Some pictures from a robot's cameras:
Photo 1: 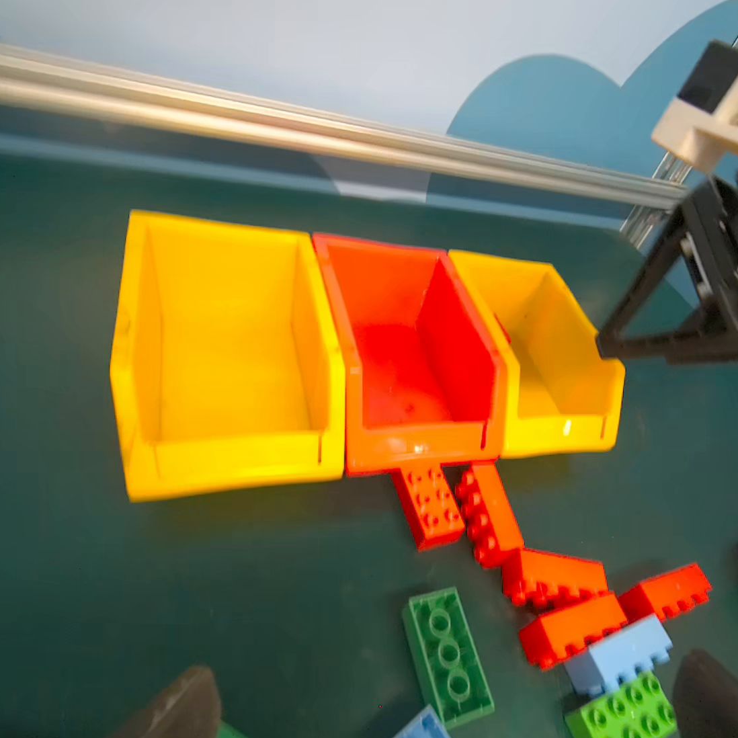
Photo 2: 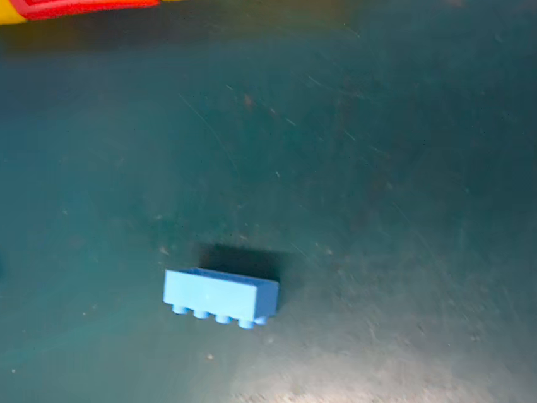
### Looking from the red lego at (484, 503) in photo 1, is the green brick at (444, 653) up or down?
down

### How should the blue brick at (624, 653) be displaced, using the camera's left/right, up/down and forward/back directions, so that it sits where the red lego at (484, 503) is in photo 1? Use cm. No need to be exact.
left by 8 centimetres, up by 8 centimetres and forward by 3 centimetres

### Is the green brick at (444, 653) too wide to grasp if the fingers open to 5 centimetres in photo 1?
no

